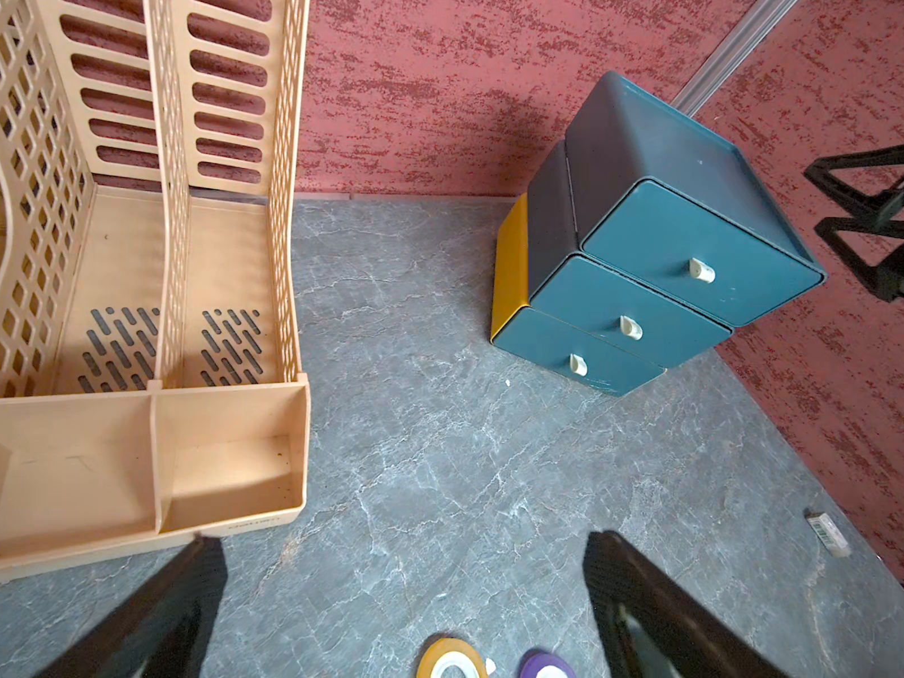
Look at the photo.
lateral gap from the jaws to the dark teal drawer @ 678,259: right by 0.230 metres
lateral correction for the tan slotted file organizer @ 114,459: left
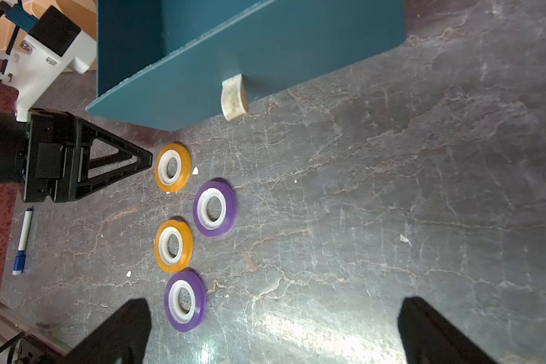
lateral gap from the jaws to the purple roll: left by 0.093 metres
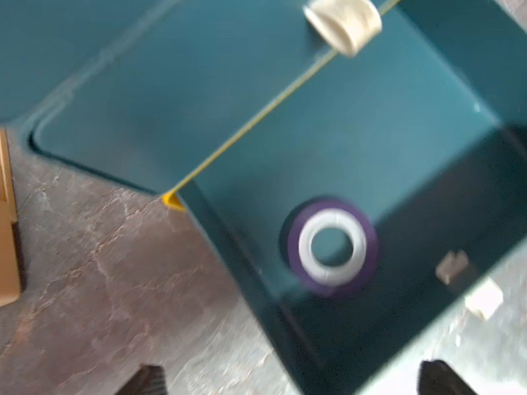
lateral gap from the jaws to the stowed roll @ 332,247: right by 0.025 metres
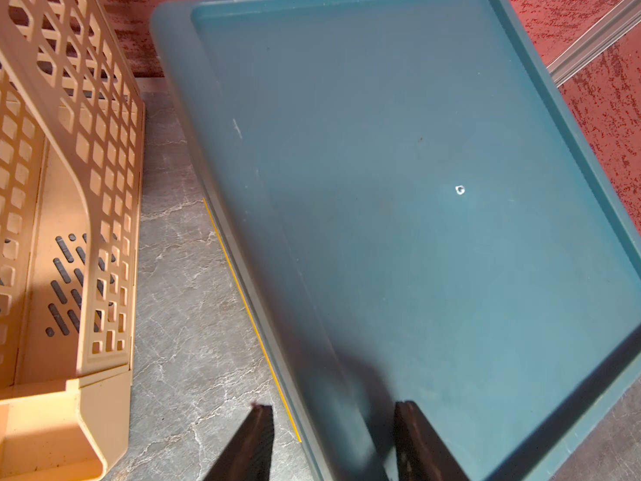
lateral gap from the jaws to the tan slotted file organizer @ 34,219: left by 0.270 metres
